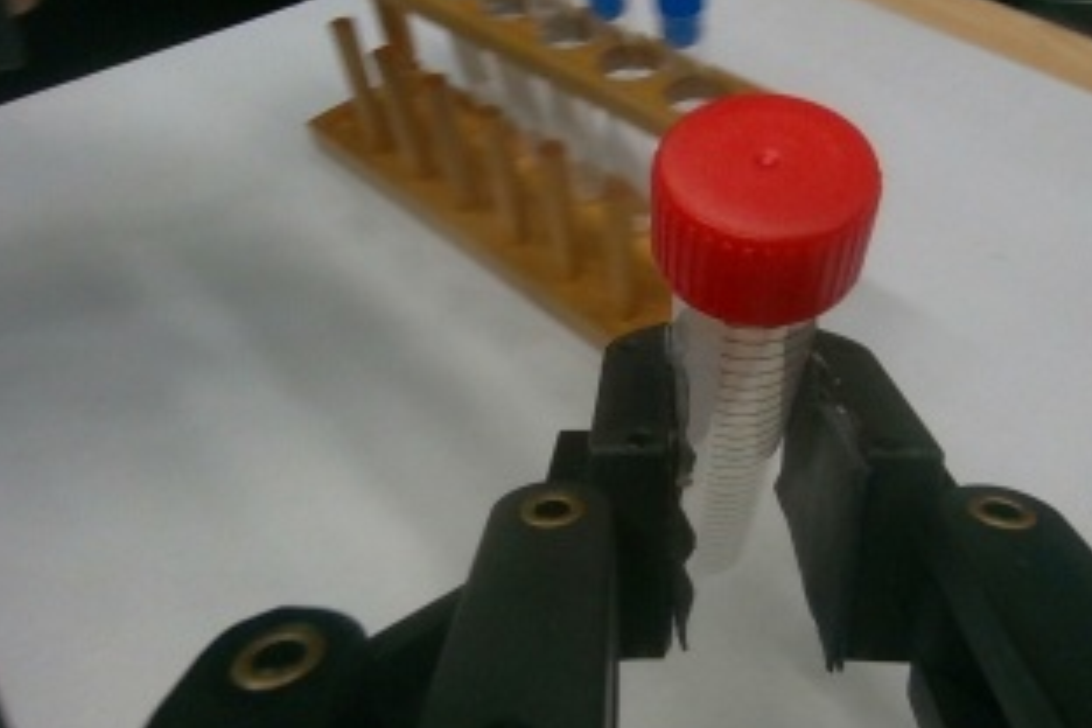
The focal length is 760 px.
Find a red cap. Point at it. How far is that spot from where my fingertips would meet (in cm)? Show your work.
Where the fingertips would meet: pixel (717, 397), depth ≈ 11.2 cm
Red cap: pixel (764, 166), depth ≈ 5.7 cm
Ahead = object depth - fingertip depth = 5.7 - 11.2 = -5.5 cm
Right of the fingertips ≈ -0.1 cm
Down from the fingertips ≈ -2.0 cm
Straight-line distance = √(ahead² + right² + down²) = √((-5.5)² + (-0.1)² + (-2.0)²) = 5.9 cm
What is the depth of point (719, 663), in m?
0.21
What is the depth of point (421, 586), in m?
0.23
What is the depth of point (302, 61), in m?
0.42
